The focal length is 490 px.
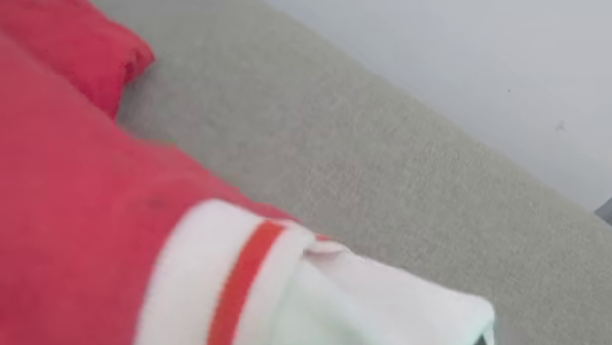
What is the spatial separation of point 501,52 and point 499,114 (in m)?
0.072

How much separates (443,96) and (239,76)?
0.262 meters

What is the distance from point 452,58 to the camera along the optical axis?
1.613 feet

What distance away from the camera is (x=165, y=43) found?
1.143 ft

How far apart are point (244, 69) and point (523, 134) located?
12.30 inches

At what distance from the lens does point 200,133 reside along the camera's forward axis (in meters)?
0.311

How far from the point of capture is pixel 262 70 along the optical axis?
35.2 centimetres

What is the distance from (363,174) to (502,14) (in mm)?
230

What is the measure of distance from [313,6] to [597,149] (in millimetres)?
328

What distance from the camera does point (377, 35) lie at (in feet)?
1.712

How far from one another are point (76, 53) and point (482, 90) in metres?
0.358

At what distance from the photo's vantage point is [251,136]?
1.038ft

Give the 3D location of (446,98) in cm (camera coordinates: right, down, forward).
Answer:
(14.9, -8.1, 52.8)

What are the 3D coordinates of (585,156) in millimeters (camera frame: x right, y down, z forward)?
(294, -22, 482)

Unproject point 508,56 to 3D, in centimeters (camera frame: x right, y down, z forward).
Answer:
(19.0, -11.2, 45.5)

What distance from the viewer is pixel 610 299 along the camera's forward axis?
0.301m

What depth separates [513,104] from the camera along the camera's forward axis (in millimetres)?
488

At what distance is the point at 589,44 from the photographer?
0.406 metres
